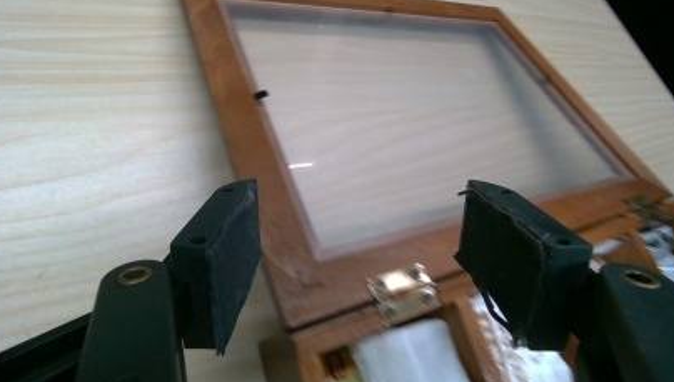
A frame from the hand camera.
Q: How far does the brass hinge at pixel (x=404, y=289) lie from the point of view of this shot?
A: About 0.127 m.
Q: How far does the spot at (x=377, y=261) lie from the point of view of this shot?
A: About 0.130 m.
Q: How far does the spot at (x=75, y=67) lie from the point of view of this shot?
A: About 0.162 m.
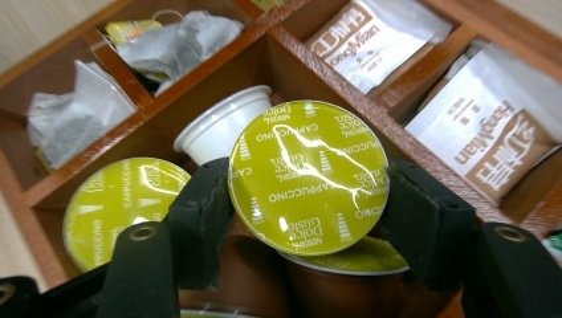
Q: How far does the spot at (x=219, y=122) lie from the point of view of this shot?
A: About 0.114 m.
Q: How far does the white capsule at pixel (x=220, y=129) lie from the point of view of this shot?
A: About 0.114 m.
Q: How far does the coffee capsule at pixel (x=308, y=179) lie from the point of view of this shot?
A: About 0.080 m.
